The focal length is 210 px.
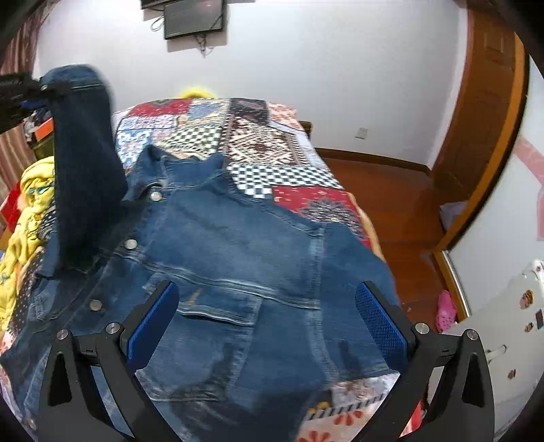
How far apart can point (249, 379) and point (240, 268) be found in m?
0.13

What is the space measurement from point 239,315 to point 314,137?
5.080 feet

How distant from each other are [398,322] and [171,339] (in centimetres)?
19.1

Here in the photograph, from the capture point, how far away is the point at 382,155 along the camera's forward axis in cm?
155.5

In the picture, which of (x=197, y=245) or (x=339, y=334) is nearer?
(x=339, y=334)

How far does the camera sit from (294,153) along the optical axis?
21.30 inches

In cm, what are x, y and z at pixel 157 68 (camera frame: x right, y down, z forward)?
(-74.0, -108.6, 101.5)

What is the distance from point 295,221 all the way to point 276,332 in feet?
0.56

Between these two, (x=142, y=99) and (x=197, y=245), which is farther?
(x=142, y=99)

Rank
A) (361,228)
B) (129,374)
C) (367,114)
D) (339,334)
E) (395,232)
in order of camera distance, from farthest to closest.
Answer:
(367,114)
(395,232)
(361,228)
(339,334)
(129,374)

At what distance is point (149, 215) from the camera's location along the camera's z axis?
0.30 metres

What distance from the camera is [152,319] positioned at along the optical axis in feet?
0.25

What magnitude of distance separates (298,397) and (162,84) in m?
1.68

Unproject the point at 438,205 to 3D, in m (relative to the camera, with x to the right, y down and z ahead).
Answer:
(1.387, -0.159, 1.244)

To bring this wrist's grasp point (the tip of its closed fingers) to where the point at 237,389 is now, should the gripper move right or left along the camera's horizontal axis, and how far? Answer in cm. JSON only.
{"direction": "left", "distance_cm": 2.4}

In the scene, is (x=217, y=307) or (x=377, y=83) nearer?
(x=217, y=307)

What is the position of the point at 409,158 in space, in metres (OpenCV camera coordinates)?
(1.360, -0.625, 1.548)

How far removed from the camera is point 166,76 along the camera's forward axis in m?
1.07

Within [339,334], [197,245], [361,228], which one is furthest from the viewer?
[361,228]

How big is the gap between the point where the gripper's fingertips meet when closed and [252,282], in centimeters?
10.8

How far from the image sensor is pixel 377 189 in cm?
132.2

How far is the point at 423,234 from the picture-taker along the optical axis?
103.0 centimetres

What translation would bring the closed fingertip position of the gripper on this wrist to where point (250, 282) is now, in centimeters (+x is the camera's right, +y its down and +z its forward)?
(-1.7, 2.9, 10.3)

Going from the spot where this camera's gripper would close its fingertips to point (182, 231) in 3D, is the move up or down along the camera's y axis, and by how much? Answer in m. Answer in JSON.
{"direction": "up", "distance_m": 0.028}

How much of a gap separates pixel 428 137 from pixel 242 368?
2.15 m

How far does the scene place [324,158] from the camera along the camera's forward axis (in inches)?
61.21

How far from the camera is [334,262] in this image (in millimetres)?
246
